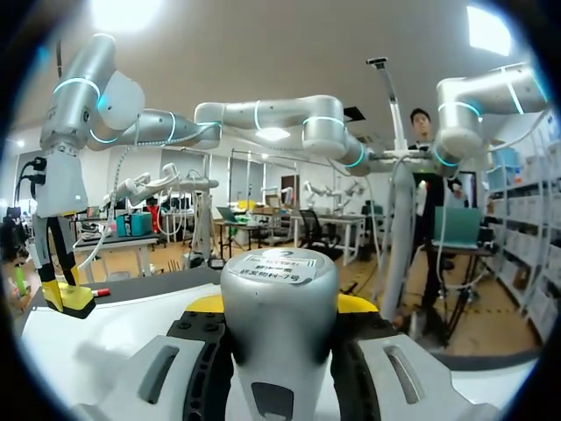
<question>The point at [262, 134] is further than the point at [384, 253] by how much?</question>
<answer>In this image, the point at [262, 134] is behind the point at [384, 253] by roughly 130.0 inches.</answer>
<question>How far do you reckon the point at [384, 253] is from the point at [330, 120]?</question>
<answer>Between the point at [384, 253] and the point at [330, 120], the distance is 23.8 inches.</answer>
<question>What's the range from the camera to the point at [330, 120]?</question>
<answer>The point at [330, 120] sits 18.2 inches from the camera.</answer>
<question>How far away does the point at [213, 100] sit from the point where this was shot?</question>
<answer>From the viewpoint of this photo, the point at [213, 100] is 95.2 inches away.</answer>
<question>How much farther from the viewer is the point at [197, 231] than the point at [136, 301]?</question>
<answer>Measured from the camera, the point at [197, 231] sits behind the point at [136, 301] by 66.8 inches.</answer>
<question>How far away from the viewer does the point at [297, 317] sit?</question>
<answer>The distance between the lens and the point at [297, 317] is 2.3 inches.</answer>
